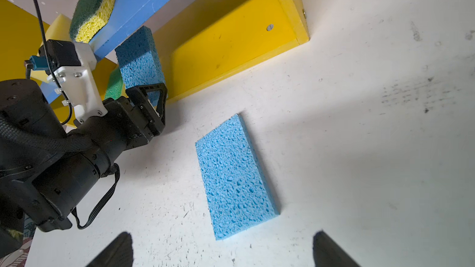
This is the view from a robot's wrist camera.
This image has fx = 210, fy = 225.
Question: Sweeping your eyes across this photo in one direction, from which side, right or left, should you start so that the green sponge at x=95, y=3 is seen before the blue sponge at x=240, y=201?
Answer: left

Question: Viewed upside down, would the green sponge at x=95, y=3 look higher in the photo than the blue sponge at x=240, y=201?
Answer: no

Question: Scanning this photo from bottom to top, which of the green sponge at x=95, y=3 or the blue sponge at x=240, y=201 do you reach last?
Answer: the green sponge

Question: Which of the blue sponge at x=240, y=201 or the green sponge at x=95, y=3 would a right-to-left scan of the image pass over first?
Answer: the blue sponge

